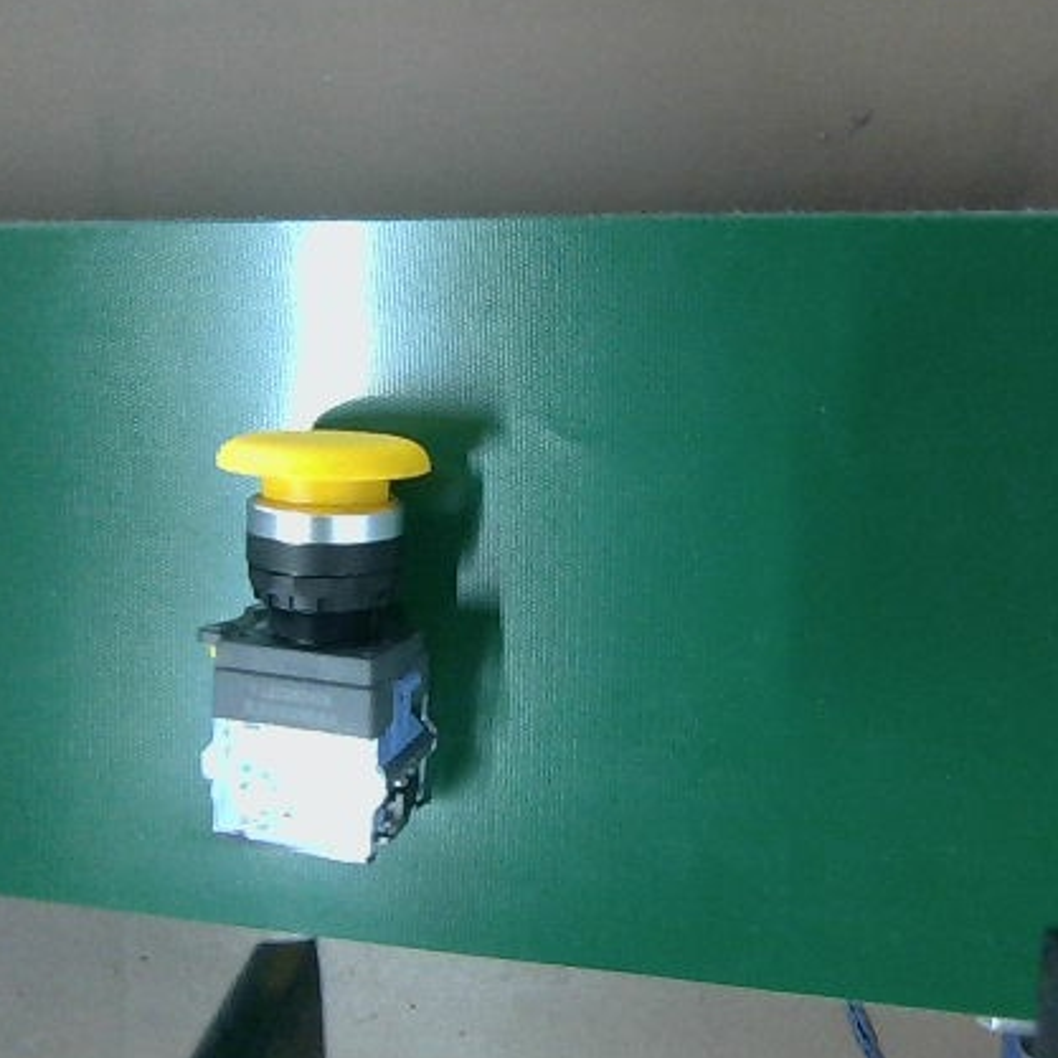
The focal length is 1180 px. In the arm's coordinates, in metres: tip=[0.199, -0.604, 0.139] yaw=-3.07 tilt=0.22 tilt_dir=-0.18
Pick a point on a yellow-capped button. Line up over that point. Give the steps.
Yellow-capped button: at (323, 470)
Where the gripper would land: (726, 807)
Offset right in the picture ≈ -0.068 m
Offset up in the picture ≈ 0.068 m
Picture right, in the arm's axes = (cos(yaw), sin(yaw)) = (cos(-3.07), sin(-3.07)) = (-0.997, -0.072)
Picture up, in the arm's axes = (-sin(yaw), cos(yaw)) = (0.072, -0.997)
Move = offset right × picture right + offset up × picture up = -0.068 × (-0.997, -0.072) + 0.068 × (0.072, -0.997) = (0.073, -0.063) m
Target = tip + move = (0.199, -0.604) + (0.073, -0.063) = (0.272, -0.667) m
Length of the move = √(0.073² + (-0.063)²) = 0.096 m
Lined up before the move (within 0.02 m)? 0.096 ≥ 0.02, so no
